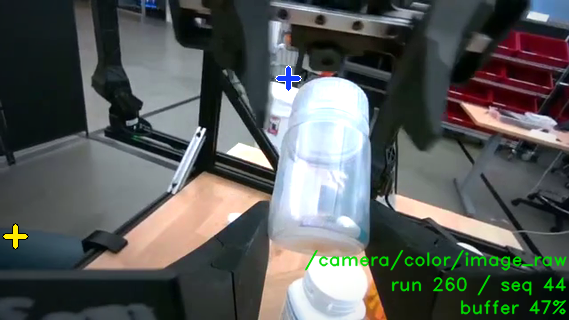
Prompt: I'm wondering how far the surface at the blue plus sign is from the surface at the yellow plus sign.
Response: 7.5 ft

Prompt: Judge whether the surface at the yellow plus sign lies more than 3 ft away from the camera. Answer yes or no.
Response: No

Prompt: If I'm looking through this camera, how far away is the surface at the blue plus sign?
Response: 8.5 ft

